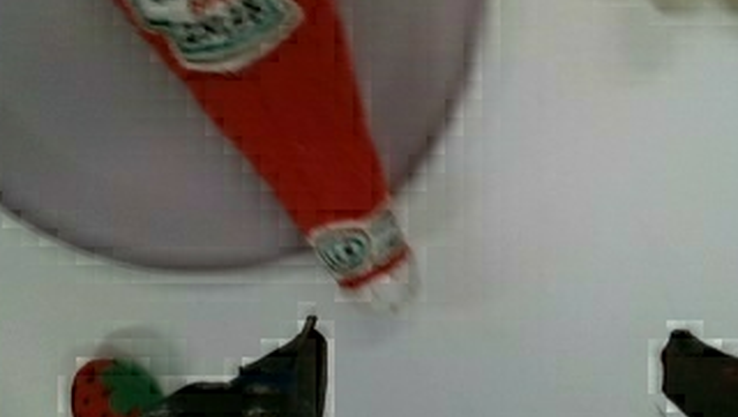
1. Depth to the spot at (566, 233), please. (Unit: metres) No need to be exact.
0.29
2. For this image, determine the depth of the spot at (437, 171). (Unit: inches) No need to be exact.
12
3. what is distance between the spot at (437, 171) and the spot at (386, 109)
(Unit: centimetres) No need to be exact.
3
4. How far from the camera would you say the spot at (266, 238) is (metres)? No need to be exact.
0.29
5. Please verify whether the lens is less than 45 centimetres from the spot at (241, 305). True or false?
True
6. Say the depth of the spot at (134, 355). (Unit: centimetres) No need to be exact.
29
